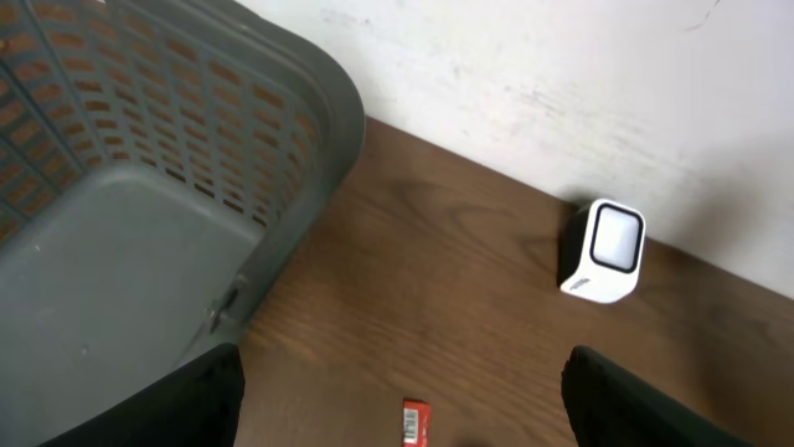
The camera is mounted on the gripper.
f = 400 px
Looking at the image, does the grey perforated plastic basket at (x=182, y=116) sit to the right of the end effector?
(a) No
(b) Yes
(a) No
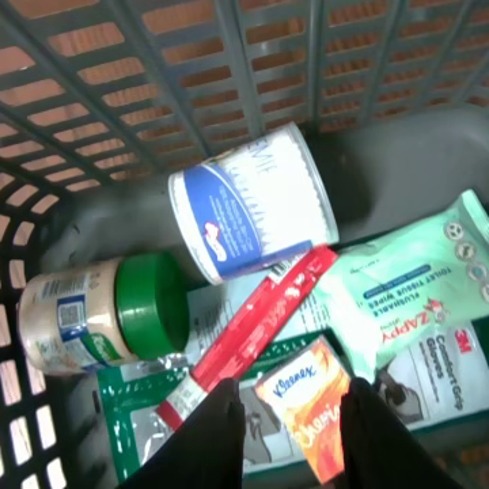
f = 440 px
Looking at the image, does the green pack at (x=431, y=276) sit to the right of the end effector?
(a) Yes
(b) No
(a) Yes
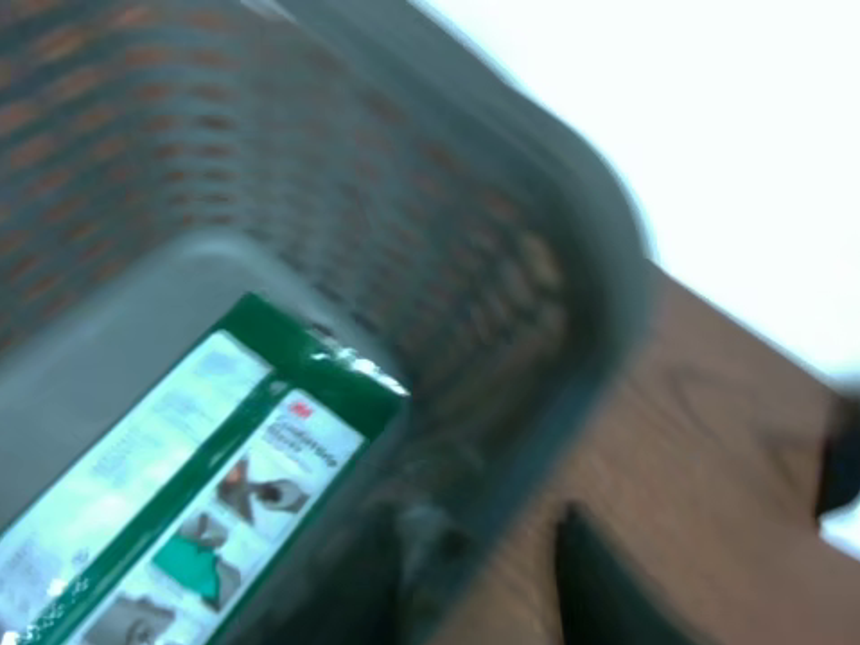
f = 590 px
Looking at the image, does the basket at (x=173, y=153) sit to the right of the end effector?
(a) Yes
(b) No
(b) No
